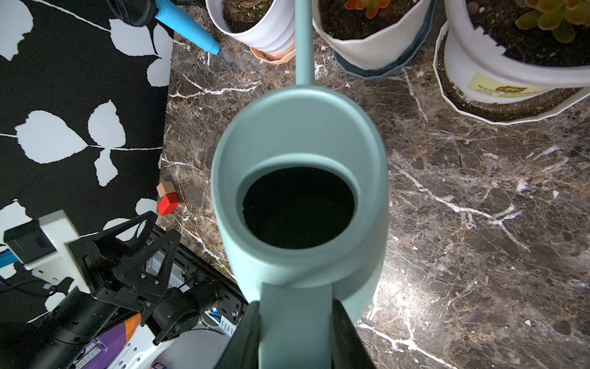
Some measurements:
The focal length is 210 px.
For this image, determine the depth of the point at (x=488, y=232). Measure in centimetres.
27.6
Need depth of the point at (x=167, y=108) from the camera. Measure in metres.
0.542
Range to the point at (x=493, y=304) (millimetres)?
282
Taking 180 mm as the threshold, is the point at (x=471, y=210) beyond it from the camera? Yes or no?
Yes.
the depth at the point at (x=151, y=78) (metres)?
0.538
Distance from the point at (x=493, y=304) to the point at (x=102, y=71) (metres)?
0.817
